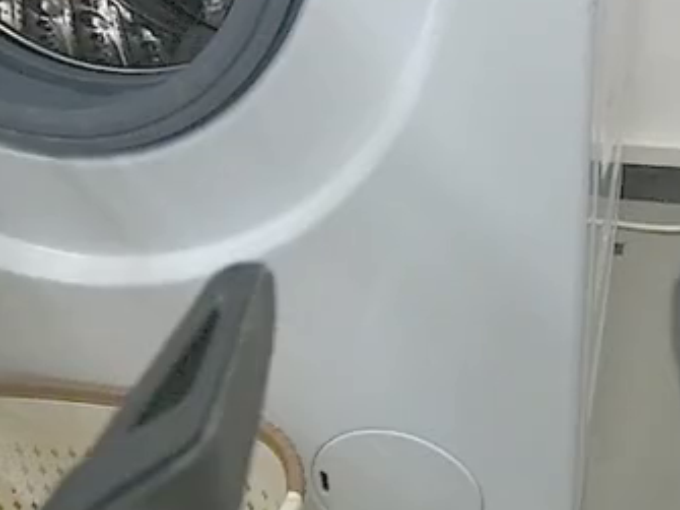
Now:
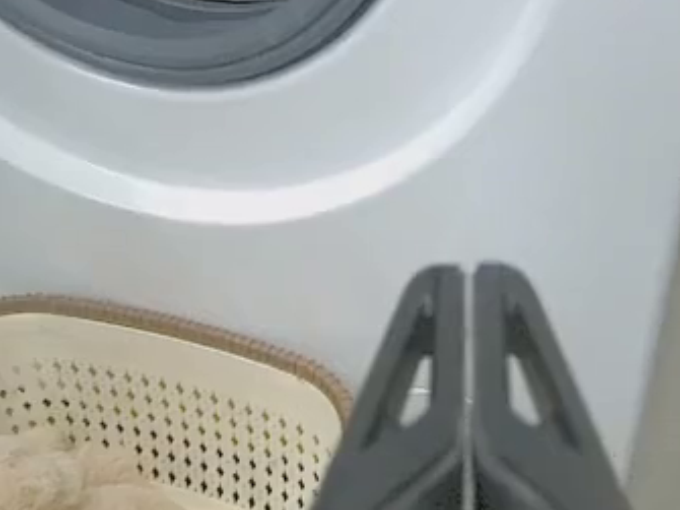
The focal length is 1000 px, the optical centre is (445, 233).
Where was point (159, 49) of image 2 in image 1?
[76, 119]
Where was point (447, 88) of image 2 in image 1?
[353, 128]
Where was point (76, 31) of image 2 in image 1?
out of view
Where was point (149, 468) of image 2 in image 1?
out of view
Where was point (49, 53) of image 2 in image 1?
out of view
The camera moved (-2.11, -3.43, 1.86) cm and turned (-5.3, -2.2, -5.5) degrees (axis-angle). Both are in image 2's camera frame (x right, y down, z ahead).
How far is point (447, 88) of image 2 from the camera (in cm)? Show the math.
Match in image 1: (353, 128)
Lens distortion: small
Without the rotation = (353, 128) rotated by (5.3, 2.2, 5.5) degrees = (406, 27)
Parallax in y = 27 − 88 = -61 px
Pixels from centre = 27 − 233 = -206 px
Depth = (focal length × move down − pixels from centre × move ahead) ÷ parallax = (1000 × (-3.43) − (-206) × 1.86) ÷ (-61) = (-3430 − (-383.16)) ÷ (-61) = -3046.84 ÷ (-61) = 49.9 cm
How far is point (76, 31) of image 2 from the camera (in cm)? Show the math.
Match in image 1: out of view, so can't triangulate
Depth by eye ≈ 55.7 cm
